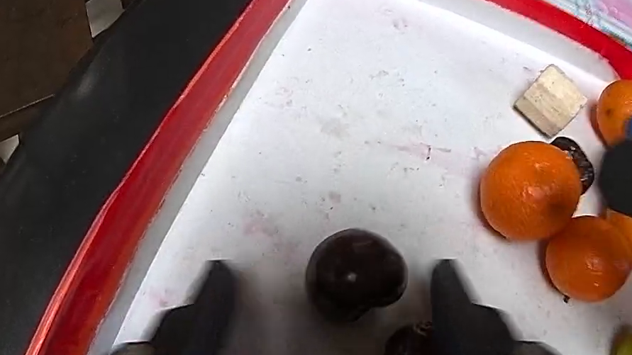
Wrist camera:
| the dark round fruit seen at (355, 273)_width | 28 millimeters. |
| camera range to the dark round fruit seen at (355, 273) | 115 millimeters. |
